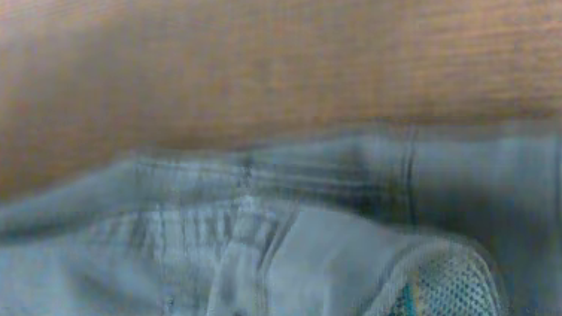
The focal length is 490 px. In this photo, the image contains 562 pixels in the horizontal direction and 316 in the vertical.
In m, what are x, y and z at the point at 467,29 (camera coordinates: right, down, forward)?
(0.050, -0.035, 0.129)

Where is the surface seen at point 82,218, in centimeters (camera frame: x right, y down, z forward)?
(-7.1, 2.2, 17.9)

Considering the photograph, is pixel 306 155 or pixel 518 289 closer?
pixel 518 289

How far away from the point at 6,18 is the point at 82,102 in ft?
0.248

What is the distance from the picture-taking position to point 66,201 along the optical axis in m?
0.185

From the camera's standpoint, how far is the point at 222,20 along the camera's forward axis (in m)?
0.174

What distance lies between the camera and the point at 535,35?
12.0 cm

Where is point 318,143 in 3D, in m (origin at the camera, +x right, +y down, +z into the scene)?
(0.011, -0.004, 0.137)

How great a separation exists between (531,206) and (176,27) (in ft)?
0.451

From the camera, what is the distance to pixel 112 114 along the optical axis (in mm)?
195

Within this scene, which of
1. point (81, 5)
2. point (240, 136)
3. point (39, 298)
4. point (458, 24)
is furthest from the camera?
point (81, 5)

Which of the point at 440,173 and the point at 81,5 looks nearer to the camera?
the point at 440,173

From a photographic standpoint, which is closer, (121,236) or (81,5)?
(121,236)

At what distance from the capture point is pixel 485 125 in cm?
11.8

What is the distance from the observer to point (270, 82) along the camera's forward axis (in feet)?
0.522

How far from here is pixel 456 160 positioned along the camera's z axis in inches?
4.42

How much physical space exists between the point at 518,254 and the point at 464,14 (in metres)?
0.066

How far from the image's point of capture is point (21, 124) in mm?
224

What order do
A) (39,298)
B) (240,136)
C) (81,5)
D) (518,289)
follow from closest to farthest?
(518,289), (240,136), (39,298), (81,5)

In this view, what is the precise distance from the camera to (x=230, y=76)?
168 mm

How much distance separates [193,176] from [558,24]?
11.1 centimetres

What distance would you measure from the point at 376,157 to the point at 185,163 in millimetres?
67

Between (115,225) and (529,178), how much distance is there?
0.428 ft
